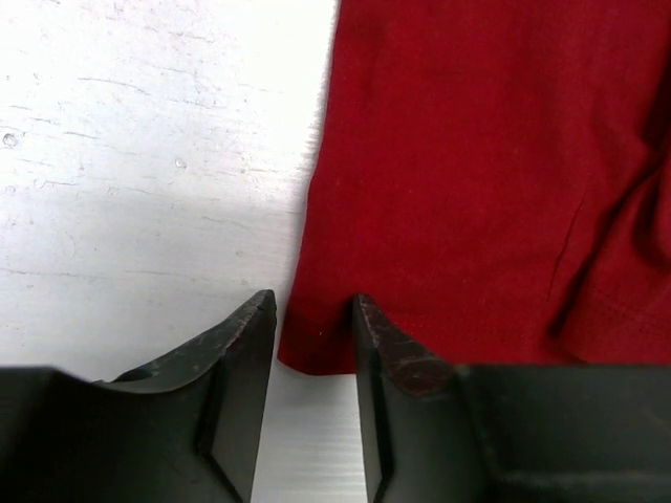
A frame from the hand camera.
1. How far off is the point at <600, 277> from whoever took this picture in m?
0.164
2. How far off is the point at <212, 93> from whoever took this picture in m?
0.139
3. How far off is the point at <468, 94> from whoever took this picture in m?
0.151
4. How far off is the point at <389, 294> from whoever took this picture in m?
0.155
